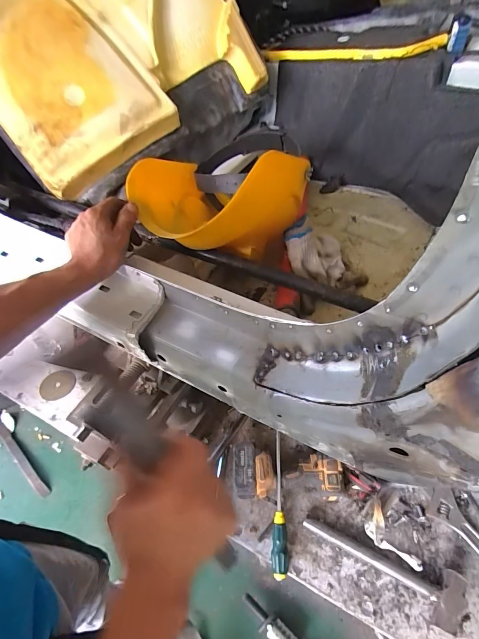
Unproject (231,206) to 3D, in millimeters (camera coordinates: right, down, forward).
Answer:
(-8, -140, 475)

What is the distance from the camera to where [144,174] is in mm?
603

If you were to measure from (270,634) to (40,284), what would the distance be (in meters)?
1.138

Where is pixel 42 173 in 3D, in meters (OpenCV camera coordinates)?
(-0.363, -0.252, 0.679)

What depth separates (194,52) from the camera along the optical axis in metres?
0.801

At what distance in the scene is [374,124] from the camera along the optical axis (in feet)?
2.650

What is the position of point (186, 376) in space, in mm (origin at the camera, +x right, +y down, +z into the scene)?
(-82, 99, 504)

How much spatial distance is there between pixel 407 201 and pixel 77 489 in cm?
149.6

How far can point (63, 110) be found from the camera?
2.262 feet

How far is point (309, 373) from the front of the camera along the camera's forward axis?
1.207 ft

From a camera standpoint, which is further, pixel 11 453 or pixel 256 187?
pixel 11 453

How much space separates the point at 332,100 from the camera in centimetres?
84.4

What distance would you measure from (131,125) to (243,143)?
216 mm

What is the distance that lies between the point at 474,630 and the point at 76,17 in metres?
1.407

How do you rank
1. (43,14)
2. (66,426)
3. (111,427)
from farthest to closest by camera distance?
(66,426)
(43,14)
(111,427)

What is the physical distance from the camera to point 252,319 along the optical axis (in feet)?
1.338

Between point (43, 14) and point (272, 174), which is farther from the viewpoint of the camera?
point (43, 14)

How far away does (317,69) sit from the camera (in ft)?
2.873

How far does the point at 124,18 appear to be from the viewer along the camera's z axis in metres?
0.774

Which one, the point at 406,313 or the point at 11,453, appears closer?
the point at 406,313

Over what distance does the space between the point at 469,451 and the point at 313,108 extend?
84.4 cm

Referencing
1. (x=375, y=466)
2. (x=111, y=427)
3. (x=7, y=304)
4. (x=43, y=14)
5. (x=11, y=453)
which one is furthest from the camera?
(x=11, y=453)

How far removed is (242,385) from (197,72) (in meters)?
0.710
